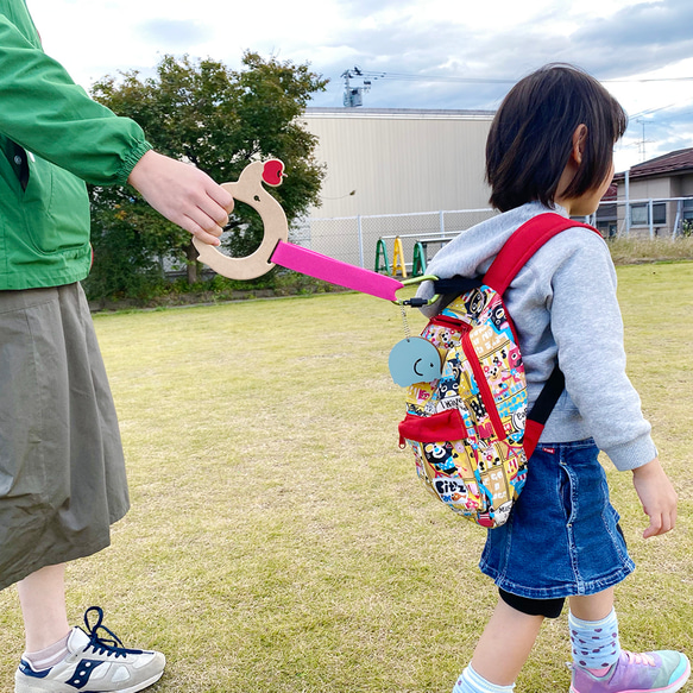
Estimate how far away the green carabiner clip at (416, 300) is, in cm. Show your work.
Edge pixels: (391, 301), (439, 297)
Actual size ≈ 9.2 cm
Apparent size = √((439 − 391)² + (301 − 297)²) = 48 px
Focal length ≈ 650 px
Distance from the camera = focal length × actual size / apparent size = 650 × 9.2 / 48 = 124.6 cm
